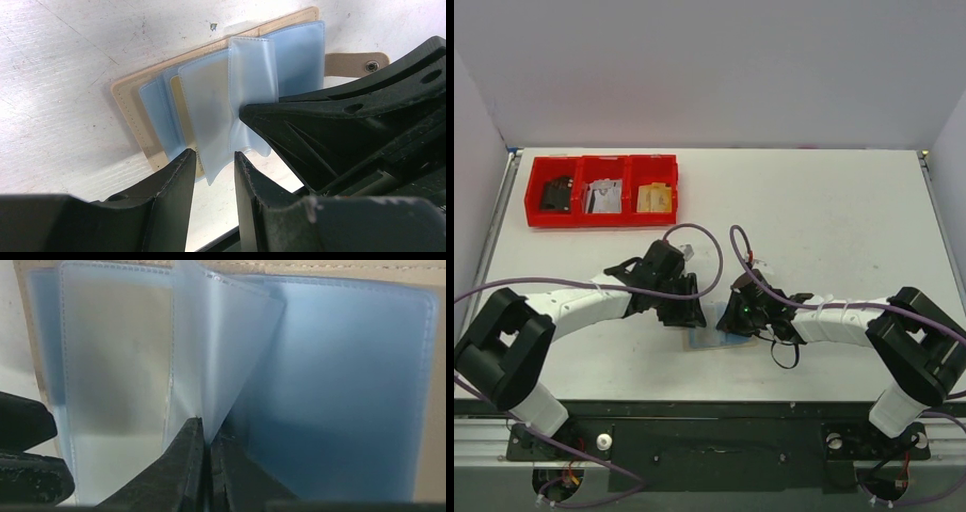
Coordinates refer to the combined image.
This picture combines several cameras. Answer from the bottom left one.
Looking through the camera, pixel (390, 321) is about eleven centimetres away.
In camera coordinates, pixel (79, 384) has a depth of sixteen centimetres.
Pixel (127, 323) and the upright plastic leaf @ (215, 330) sit about four centimetres from each other.
Ranking the upright plastic leaf @ (215, 330) and pixel (127, 323) by depth, the farther comes out as pixel (127, 323).
The actual distance between pixel (278, 276) and pixel (390, 321) is close to three centimetres.
